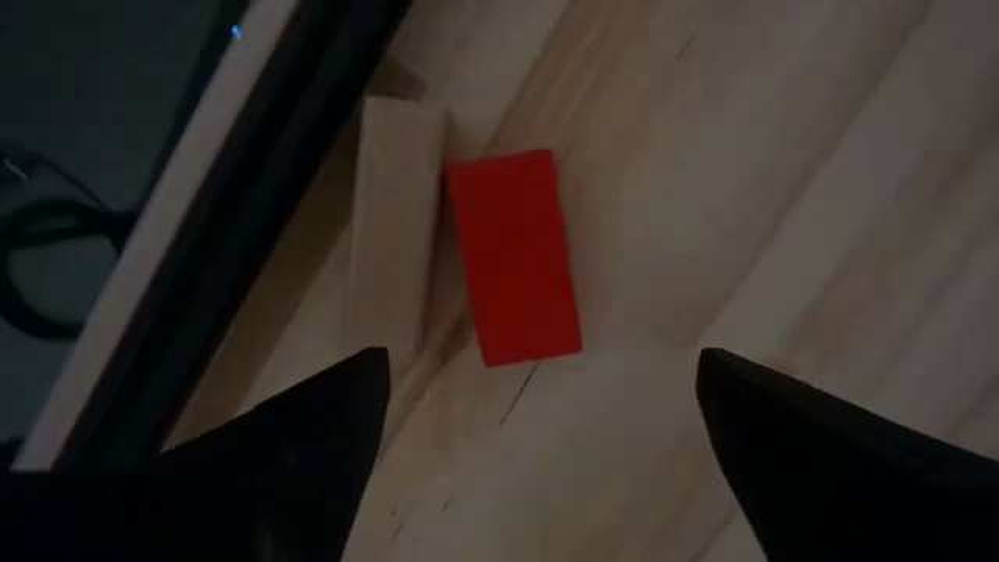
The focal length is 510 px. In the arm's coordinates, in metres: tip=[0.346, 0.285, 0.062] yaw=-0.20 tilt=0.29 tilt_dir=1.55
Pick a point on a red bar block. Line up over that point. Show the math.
Red bar block: at (515, 258)
Going straight down, the gripper lands at: (544, 342)
Offset right in the image: about -0.008 m
Offset up in the image: about 0.025 m
Image right, in the arm's axes = (cos(yaw), sin(yaw)) = (cos(-0.20), sin(-0.20)) = (0.980, -0.199)
Image up, in the arm's axes = (-sin(yaw), cos(yaw)) = (0.199, 0.980)
Move = offset right * image right + offset up * image up = -0.008 * (0.980, -0.199) + 0.025 * (0.199, 0.980) = (-0.003, 0.026) m
New position = tip + move = (0.346, 0.285) + (-0.003, 0.026) = (0.343, 0.311) m
Distance to move = sqrt((-0.003)^2 + 0.026^2) = 0.026 m
Lined up before the move (within 0.02 m)? 0.026 >= 0.02, so no
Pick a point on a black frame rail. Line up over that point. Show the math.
Black frame rail: at (298, 139)
Going straight down, the gripper lands at: (544, 342)
Offset right in the image: about -0.070 m
Offset up in the image: about 0.058 m
Image right, in the arm's axes = (cos(yaw), sin(yaw)) = (cos(-0.20), sin(-0.20)) = (0.980, -0.199)
Image up, in the arm's axes = (-sin(yaw), cos(yaw)) = (0.199, 0.980)
Move = offset right * image right + offset up * image up = -0.070 * (0.980, -0.199) + 0.058 * (0.199, 0.980) = (-0.057, 0.071) m
New position = tip + move = (0.346, 0.285) + (-0.057, 0.071) = (0.289, 0.356) m
Distance to move = sqrt((-0.057)^2 + 0.071^2) = 0.091 m
Lined up before the move (within 0.02 m)? 0.091 >= 0.02, so no
